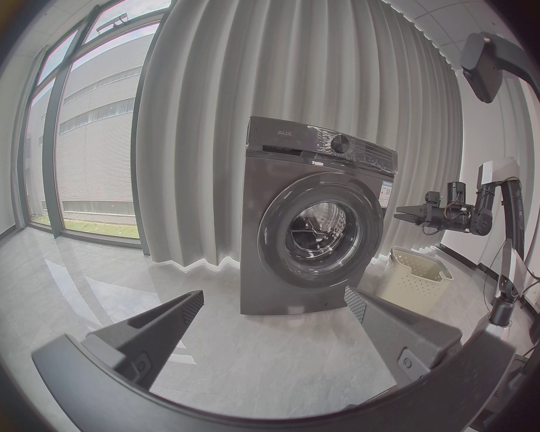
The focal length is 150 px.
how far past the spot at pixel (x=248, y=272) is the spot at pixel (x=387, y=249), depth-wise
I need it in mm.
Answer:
Looks like 687 mm.
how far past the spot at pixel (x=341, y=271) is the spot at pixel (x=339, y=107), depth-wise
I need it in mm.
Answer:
Looks like 174 mm.
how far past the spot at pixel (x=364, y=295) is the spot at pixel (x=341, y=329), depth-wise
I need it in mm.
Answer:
Looks like 530 mm.
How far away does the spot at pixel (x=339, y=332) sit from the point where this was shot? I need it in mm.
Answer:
Depth: 586 mm.
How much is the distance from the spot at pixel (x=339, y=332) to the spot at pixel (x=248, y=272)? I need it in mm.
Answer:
551 mm or so.
